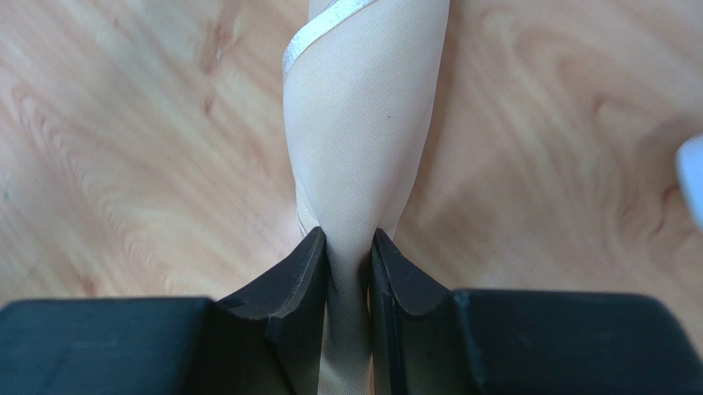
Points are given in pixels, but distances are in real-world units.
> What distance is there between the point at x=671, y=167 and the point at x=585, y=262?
~45 mm
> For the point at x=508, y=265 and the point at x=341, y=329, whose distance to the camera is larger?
the point at x=508, y=265
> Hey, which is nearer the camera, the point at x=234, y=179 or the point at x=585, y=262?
the point at x=585, y=262
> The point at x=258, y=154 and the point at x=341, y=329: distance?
~96 mm
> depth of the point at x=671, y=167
~128 mm
